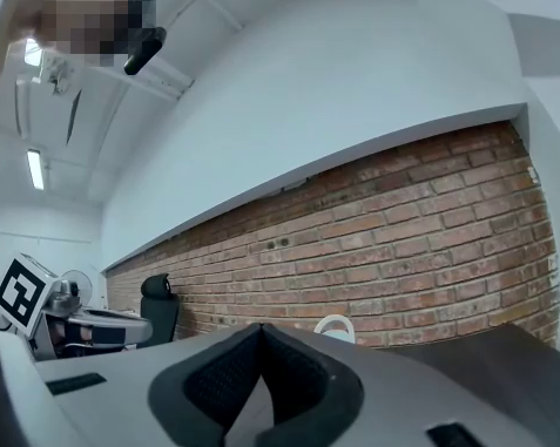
Question: Let me know the depth of the point at (345, 254). (Unit: cm)
Answer: 61.4 cm

Question: Work out how far the point at (154, 214) is from the camera's viewpoint. (Unit: cm)
Answer: 118.7 cm

Question: Depth check: which is nearer the camera, the point at (269, 121) or the point at (250, 241)?
Answer: the point at (269, 121)

Question: Give the range difference of the point at (295, 310) relative to the point at (384, 103). (Unit: cm)
Answer: 17.4 cm

Question: For this image, determine the depth of the point at (220, 184). (Unit: cm)
Answer: 81.6 cm

Question: Determine the distance from the point at (220, 184) to the point at (269, 121). (Unit: cm)
Answer: 36.6 cm

